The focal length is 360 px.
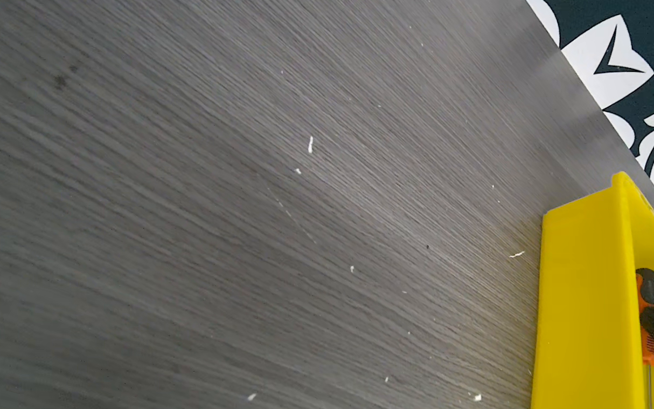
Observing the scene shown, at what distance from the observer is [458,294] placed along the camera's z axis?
227 millimetres

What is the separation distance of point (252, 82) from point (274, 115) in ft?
0.060

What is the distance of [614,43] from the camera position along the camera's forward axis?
0.453 m

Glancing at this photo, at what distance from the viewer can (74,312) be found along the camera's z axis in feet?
0.458

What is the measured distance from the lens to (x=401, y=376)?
187 millimetres

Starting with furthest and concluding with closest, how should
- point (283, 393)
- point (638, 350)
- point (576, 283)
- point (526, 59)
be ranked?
point (526, 59) → point (576, 283) → point (638, 350) → point (283, 393)

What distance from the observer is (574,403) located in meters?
0.196

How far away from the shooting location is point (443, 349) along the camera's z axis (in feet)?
0.678

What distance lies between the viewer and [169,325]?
15.0cm

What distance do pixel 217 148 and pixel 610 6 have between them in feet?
1.743

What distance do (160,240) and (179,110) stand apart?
5.7 centimetres

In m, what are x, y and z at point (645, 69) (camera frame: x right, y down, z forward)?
(0.456, -0.184, 0.455)

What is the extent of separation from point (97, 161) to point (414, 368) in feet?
0.562

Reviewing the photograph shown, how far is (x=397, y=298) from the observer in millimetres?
203

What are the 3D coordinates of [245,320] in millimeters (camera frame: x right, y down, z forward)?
(-33, 47, 162)

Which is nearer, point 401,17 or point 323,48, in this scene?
point 323,48

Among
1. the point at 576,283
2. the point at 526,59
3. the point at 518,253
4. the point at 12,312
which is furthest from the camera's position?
the point at 526,59

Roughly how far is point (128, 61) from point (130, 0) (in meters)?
0.029

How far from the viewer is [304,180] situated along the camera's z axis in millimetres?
200

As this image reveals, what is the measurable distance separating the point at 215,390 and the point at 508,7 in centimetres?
47.7

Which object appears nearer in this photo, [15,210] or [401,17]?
[15,210]

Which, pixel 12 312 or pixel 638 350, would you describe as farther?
pixel 638 350

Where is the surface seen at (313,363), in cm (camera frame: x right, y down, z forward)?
(-0.5, 7.0, 16.9)
